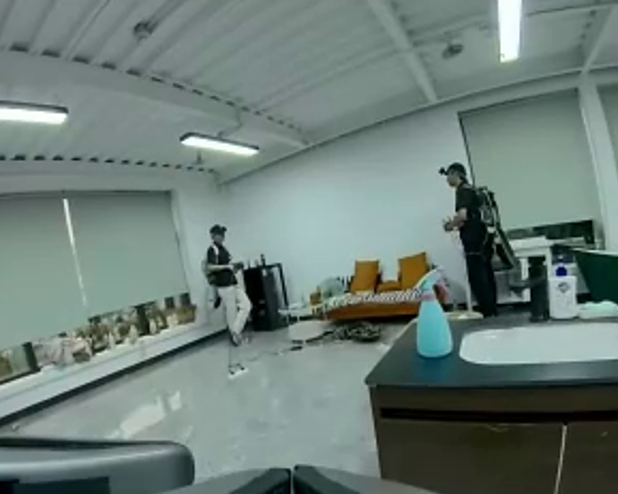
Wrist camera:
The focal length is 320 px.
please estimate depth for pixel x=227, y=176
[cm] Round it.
approximately 557 cm
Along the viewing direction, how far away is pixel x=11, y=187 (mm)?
approximately 3024 mm
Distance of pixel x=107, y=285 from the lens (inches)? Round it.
approximately 153 in
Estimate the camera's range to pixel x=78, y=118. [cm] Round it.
approximately 276 cm
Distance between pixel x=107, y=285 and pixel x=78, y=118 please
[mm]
approximately 2167 mm
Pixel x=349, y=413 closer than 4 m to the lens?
yes
